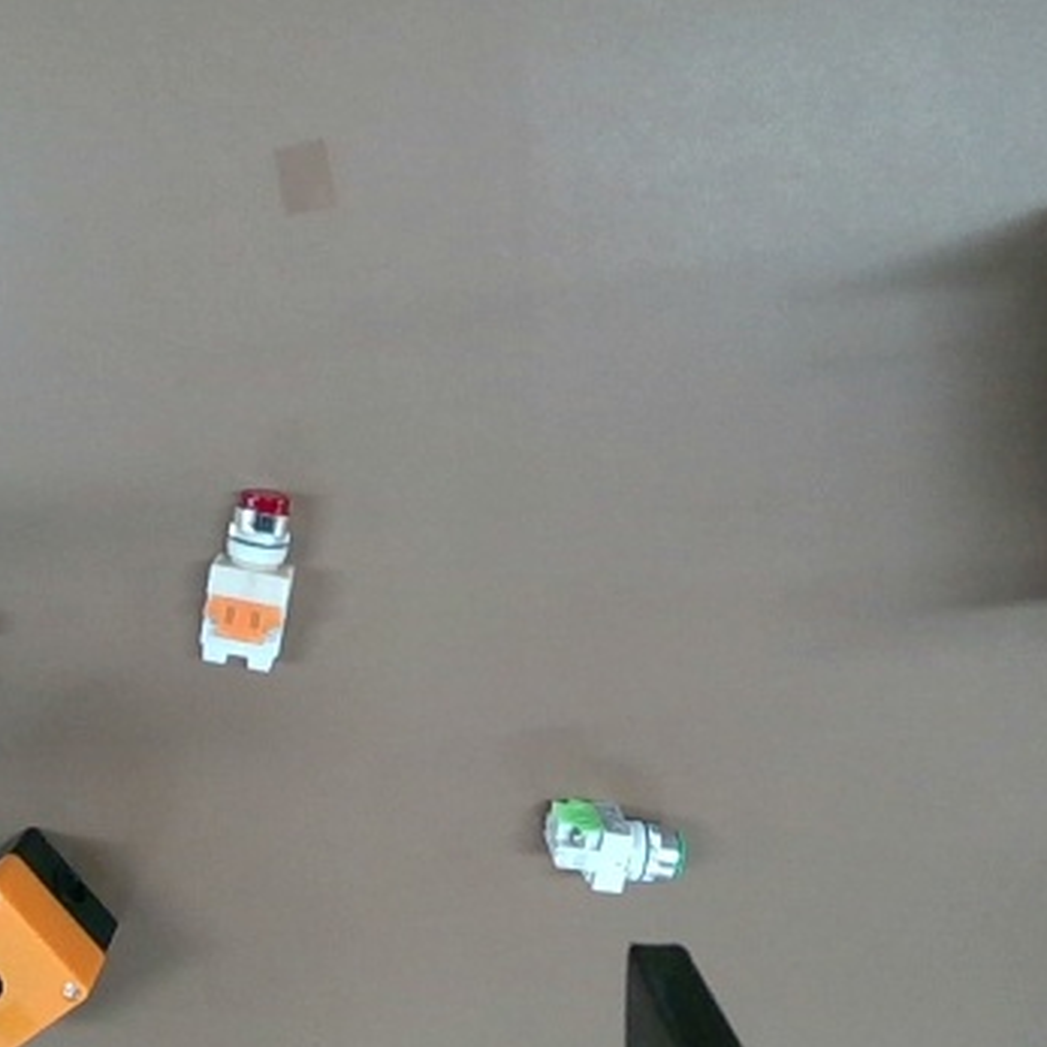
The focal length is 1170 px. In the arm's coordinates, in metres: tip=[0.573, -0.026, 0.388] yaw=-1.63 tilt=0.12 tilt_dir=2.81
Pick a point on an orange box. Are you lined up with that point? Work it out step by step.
Orange box: at (13, 942)
Spot straight below the gripper: (367, 496)
Gap right in the image ≈ -0.165 m
Gap up in the image ≈ -0.194 m
Image right, in the arm's axes = (cos(yaw), sin(yaw)) = (cos(-1.63), sin(-1.63)) = (-0.059, -0.998)
Image up, in the arm's axes = (-sin(yaw), cos(yaw)) = (0.998, -0.059)
Move = gap right · image right + gap up · image up = -0.165 · (-0.059, -0.998) + (-0.194) · (0.998, -0.059) = (-0.184, 0.176) m
Goal = tip + move = (0.573, -0.026) + (-0.184, 0.176) = (0.389, 0.150) m
Distance to move = √((-0.184)² + 0.176²) = 0.255 m
Lined up (within 0.02 m)? 0.255 ≥ 0.02, so no
